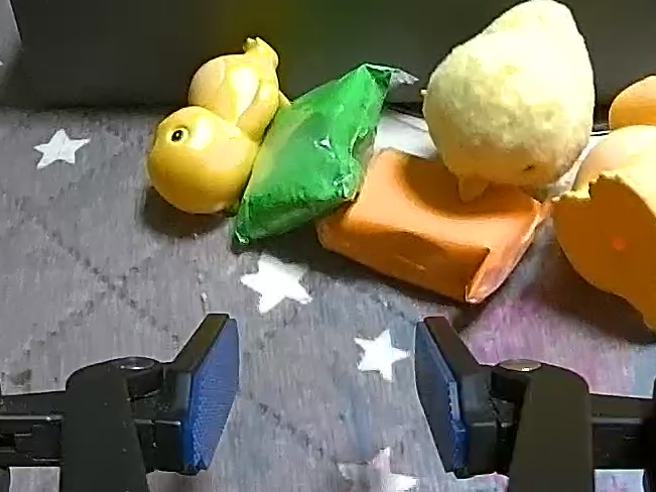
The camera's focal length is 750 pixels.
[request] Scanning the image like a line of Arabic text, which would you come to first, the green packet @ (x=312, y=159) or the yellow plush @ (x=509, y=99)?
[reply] the yellow plush
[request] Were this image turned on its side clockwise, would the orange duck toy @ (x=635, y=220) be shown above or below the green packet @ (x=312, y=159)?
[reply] below
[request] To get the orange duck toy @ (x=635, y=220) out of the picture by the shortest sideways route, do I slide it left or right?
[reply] right
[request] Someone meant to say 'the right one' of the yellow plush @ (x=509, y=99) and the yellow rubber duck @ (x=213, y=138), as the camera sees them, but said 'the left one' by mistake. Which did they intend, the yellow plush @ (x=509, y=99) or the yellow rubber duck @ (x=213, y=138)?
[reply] the yellow plush
